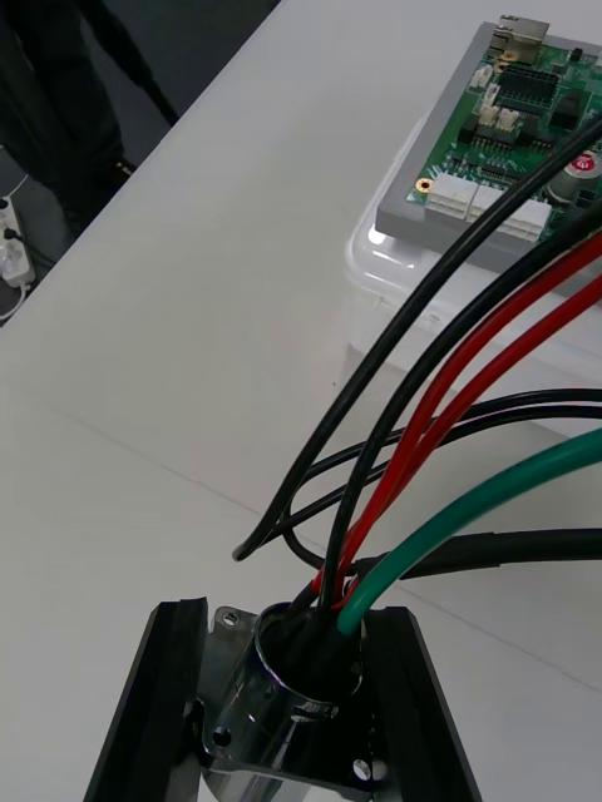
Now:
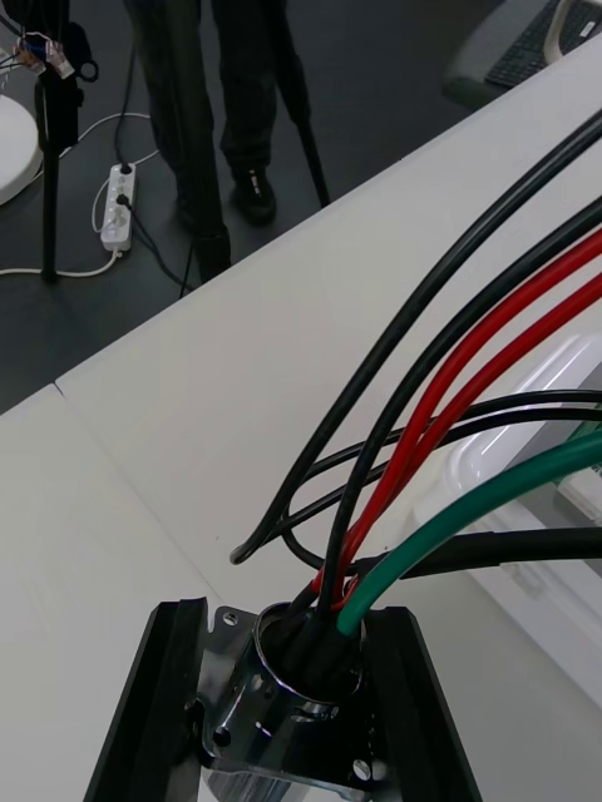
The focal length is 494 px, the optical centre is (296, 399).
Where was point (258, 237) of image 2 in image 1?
hidden
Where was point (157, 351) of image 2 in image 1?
[62, 302]
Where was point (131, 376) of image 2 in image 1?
[44, 332]
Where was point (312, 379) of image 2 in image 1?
[217, 272]
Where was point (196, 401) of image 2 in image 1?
[114, 331]
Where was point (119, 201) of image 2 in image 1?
[7, 236]
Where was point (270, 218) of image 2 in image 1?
hidden
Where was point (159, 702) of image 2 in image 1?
on the gripper
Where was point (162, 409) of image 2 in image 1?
[85, 349]
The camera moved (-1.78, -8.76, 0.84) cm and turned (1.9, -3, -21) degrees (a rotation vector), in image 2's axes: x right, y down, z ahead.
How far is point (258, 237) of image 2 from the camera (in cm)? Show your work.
Match in image 1: hidden, so can't triangulate
Estimated depth ≈ 137.5 cm
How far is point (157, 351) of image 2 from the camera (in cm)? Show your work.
Match in image 1: (62, 302)
Lens distortion: small
Corrected for the turn = (62, 302) rotated by (-1.9, 3, 21) degrees = (140, 250)
Shift in y = 250 - 351 = -101 px
Pixels from centre = 250 - 399 = -149 px
Depth = (focal length * move down - pixels from centre * move ahead) / shift = (494 * (-8.76) - (-149) * 0.84) / (-101) = (-4327.44 - (-125.16)) / (-101) = -4202.28 / (-101) = 41.6 cm
